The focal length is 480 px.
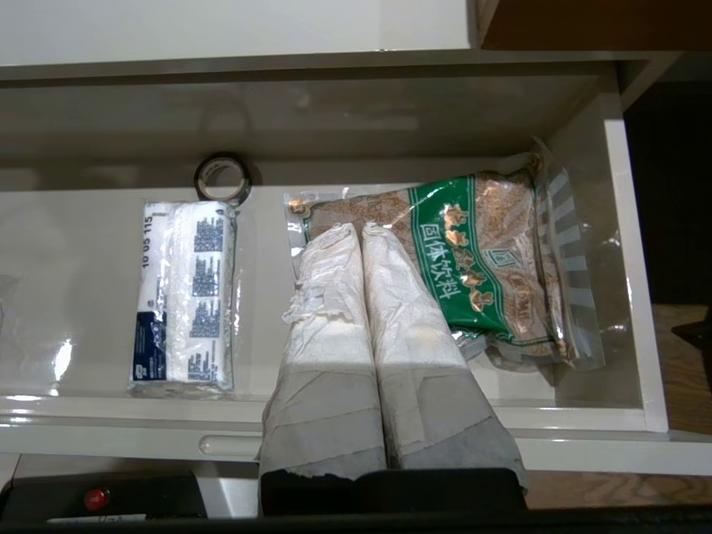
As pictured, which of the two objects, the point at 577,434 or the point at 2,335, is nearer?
the point at 577,434

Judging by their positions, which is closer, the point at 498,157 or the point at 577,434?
the point at 577,434

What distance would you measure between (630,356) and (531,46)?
0.780ft

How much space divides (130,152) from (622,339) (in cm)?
49.7

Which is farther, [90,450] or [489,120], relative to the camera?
[489,120]

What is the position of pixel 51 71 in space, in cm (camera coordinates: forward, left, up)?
(34.2, 23.0, 14.8)

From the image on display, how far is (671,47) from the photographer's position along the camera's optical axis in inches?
13.22

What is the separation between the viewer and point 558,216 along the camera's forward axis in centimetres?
45.6

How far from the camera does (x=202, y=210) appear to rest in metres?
0.47

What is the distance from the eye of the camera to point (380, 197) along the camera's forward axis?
477mm

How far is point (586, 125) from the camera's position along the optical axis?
416 mm

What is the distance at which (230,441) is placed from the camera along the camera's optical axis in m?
0.32

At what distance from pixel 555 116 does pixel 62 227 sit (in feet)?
1.72

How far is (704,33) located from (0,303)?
666mm

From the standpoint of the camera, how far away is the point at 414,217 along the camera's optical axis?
0.46m

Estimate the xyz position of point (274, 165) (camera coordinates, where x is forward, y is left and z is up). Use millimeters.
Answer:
(527, 92, 112)

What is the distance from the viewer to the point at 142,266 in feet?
1.53

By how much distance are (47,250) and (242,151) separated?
247 millimetres

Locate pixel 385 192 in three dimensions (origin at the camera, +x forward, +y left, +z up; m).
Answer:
(0.484, -0.028, 0.075)

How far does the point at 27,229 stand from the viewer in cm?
51.4

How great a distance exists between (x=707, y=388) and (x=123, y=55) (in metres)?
1.04
